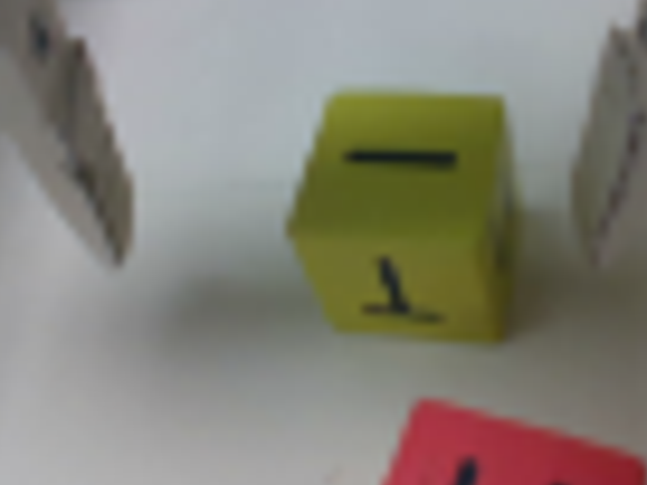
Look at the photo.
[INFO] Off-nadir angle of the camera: 38 deg
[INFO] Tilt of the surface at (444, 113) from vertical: 89 deg
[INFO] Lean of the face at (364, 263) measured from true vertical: 2 deg
